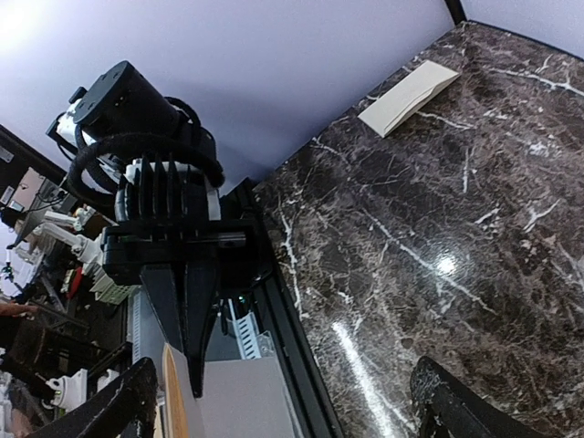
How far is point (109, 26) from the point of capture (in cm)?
46.2

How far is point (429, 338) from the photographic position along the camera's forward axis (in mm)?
342

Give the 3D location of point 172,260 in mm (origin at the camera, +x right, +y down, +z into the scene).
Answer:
(-63, 23, 170)

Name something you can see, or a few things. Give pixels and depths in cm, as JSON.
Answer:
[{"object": "long narrow cream rectangle", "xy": [408, 96], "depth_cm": 57.6}]

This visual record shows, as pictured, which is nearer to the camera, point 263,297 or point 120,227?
point 120,227

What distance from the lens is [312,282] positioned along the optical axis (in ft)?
1.642

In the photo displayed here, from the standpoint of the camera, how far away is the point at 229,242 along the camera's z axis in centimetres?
18.9

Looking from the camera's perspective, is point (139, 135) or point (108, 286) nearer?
point (139, 135)

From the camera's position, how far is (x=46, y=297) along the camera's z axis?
2.797 meters

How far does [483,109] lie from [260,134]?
48.2 cm

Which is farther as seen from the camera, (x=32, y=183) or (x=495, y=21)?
(x=32, y=183)

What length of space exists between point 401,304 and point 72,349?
120.18 inches

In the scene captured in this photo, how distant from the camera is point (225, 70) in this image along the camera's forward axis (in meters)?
0.595

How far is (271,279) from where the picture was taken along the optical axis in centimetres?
55.9

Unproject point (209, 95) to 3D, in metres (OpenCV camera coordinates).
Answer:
(-0.158, -0.265, 0.619)

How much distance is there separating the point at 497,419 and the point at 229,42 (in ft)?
2.201

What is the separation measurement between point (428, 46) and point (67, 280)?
3.120 metres

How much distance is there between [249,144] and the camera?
721 millimetres
